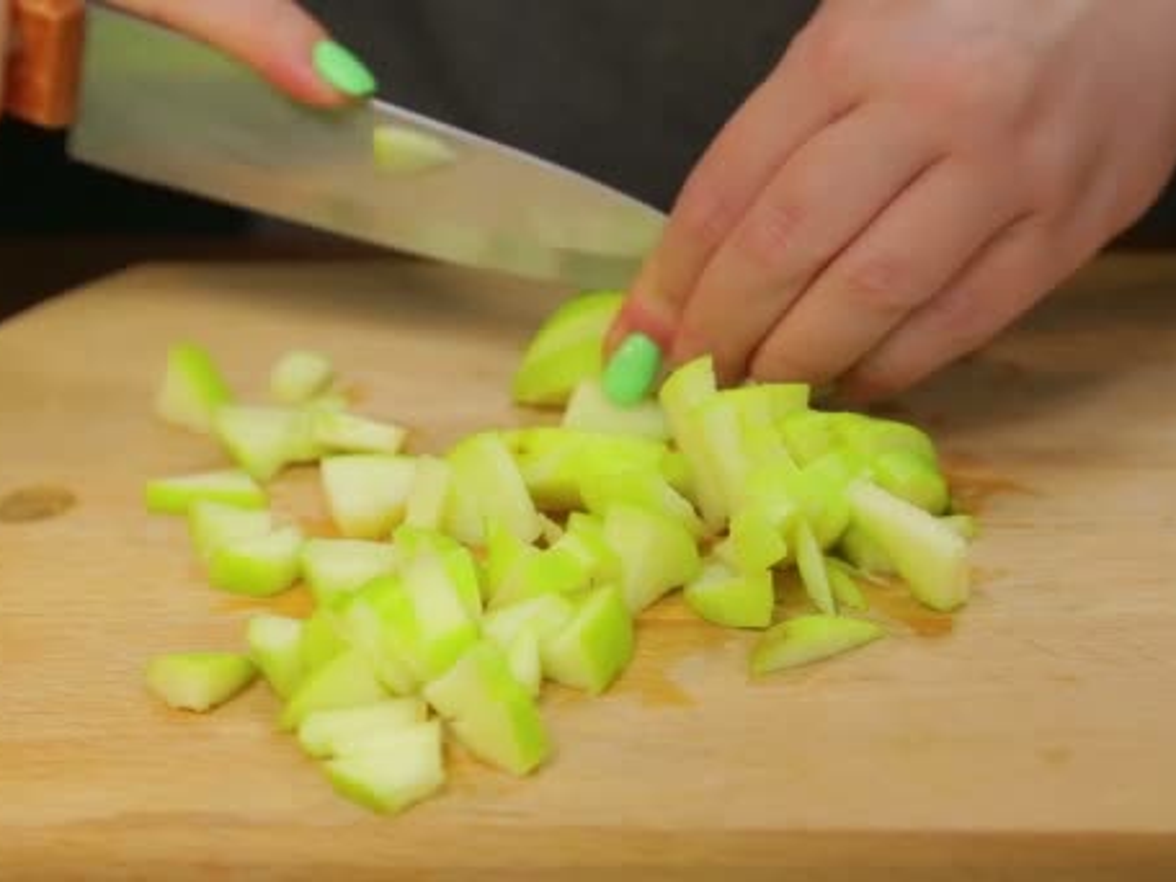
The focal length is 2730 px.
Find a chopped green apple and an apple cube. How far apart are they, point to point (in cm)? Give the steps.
Chopped green apple: at (811, 640), depth: about 54.4 cm
Apple cube: at (491, 710), depth: about 51.7 cm
Difference across the image: about 6.3 cm
Depth difference = 54.4 - 51.7 = 2.7 cm
Straight-line distance = sqrt(difference across the image^2 + depth difference^2) = sqrt(6.3^2 + 2.7^2) = 6.9 cm
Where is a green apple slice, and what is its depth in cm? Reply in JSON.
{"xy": [692, 434], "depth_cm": 59.4}
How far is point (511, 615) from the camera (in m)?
0.548
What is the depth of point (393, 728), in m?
0.524
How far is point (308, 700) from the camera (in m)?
0.531
